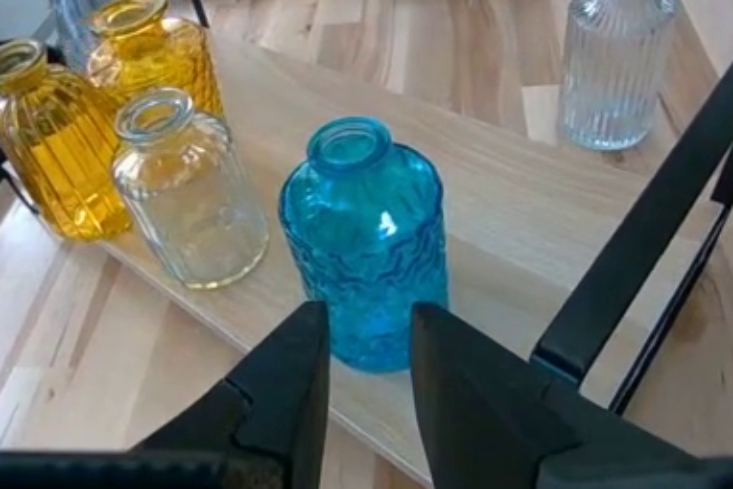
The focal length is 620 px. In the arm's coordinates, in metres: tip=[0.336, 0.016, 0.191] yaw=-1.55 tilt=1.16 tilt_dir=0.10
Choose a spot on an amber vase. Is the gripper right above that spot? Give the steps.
Amber vase: pixel (50, 110)
Spot straight below the gripper: below the picture
Error right in the picture: about -0.166 m
Error up in the picture: about 0.206 m
Picture right, in the arm's axes = (cos(yaw), sin(yaw)) = (cos(-1.55), sin(-1.55)) = (0.021, -1.000)
Picture up, in the arm's axes = (-sin(yaw), cos(yaw)) = (1.000, 0.021)
Move = error right * picture right + error up * picture up = -0.166 * (0.021, -1.000) + 0.206 * (1.000, 0.021) = (0.203, 0.170) m
Goal = tip + move = (0.336, 0.016) + (0.203, 0.170) = (0.539, 0.186) m
Length of the move = sqrt(0.203^2 + 0.170^2) = 0.265 m
Lined up (within 0.02 m)? 0.265 >= 0.02, so no
